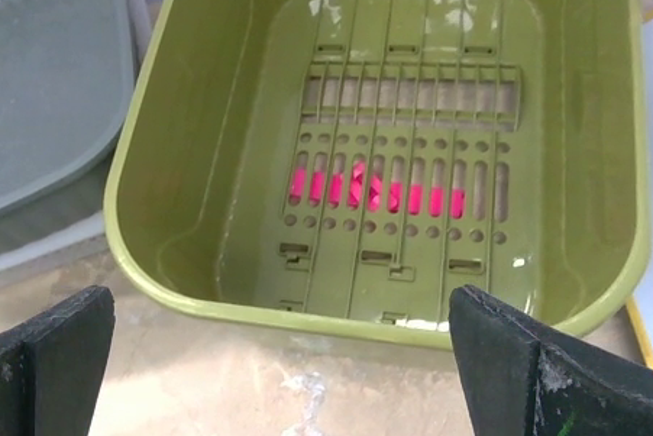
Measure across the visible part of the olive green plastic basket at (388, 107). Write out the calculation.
Physical size ≈ 27.6 cm
Edge pixels: (131, 114), (643, 114)
Size in the image = 643 - 131 = 512 px
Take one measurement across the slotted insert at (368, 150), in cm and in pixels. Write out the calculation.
Physical size ≈ 23.3 cm
Edge pixels: (249, 146), (539, 158)
Size in the image = √((539 - 249)² + (158 - 146)²) = 290 px
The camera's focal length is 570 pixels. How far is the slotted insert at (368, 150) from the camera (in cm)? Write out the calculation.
Depth = focal length × physical size / size in the image = 570 × 23.3 / 290 = 45.8 cm
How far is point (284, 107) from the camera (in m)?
0.498
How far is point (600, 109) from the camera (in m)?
0.335
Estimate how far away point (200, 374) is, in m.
0.439
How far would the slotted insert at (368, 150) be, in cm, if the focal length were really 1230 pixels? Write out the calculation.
Depth = focal length × physical size / size in the image = 1230 × 23.3 / 290 = 98.8 cm
